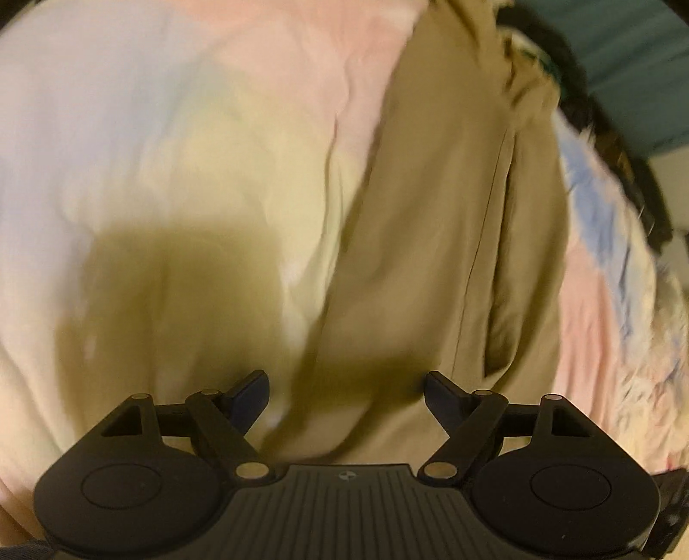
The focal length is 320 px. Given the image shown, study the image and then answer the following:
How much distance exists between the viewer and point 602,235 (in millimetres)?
426

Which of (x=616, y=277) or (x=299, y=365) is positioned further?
(x=616, y=277)

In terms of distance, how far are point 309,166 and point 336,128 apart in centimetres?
4.3

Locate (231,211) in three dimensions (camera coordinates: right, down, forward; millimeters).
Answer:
(-61, -46, 156)

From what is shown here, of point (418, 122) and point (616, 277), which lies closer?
point (418, 122)

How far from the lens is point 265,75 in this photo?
0.584ft

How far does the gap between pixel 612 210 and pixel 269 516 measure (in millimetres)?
727

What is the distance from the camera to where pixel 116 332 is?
0.395 feet

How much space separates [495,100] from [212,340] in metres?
0.335

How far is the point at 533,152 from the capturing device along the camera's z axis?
27.7 cm

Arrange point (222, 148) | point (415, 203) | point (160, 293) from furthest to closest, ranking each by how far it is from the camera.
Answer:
point (415, 203), point (222, 148), point (160, 293)

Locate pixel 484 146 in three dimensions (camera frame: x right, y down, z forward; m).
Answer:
(0.117, -0.131, 0.236)

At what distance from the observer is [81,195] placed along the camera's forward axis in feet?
0.373

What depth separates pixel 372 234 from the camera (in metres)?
0.188

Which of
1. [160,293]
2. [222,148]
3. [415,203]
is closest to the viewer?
[160,293]

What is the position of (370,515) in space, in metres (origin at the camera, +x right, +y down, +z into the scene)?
(0.004, 0.039, 0.048)

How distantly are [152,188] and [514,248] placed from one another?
0.849ft

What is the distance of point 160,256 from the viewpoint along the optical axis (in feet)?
0.444

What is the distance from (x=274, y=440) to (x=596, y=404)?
0.419 metres

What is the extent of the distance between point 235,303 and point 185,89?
0.137m

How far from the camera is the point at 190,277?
142 mm

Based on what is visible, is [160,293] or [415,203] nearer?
[160,293]

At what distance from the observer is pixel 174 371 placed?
0.132 meters
